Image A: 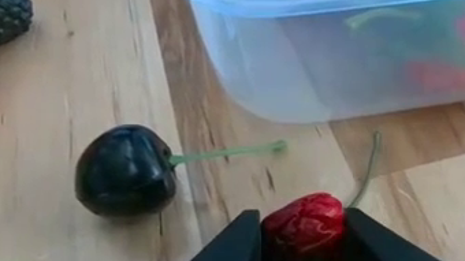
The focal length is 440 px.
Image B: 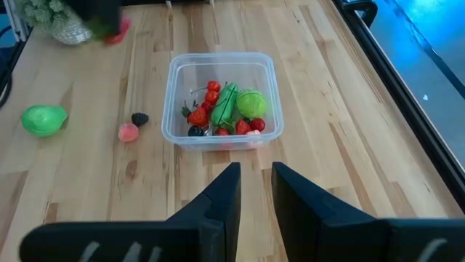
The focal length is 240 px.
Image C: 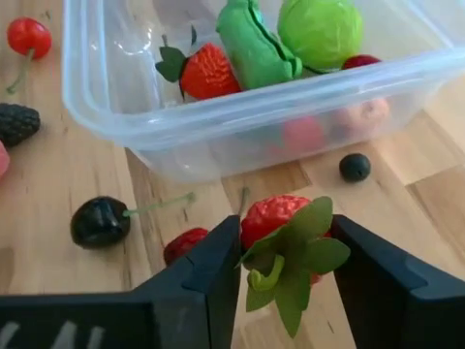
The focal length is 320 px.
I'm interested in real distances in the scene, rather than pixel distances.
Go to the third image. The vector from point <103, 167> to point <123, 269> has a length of 6.0 cm.
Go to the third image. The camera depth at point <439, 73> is 11.2 cm.
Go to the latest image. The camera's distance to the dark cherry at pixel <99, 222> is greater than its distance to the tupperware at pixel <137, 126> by 4.0 cm.
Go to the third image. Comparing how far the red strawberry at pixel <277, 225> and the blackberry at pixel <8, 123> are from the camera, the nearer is the red strawberry.
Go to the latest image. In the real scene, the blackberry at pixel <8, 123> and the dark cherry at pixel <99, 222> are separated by 8.7 cm, point to point.
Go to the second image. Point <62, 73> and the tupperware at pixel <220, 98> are 33.4 cm apart.
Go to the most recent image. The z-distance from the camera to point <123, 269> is 14.5 cm.
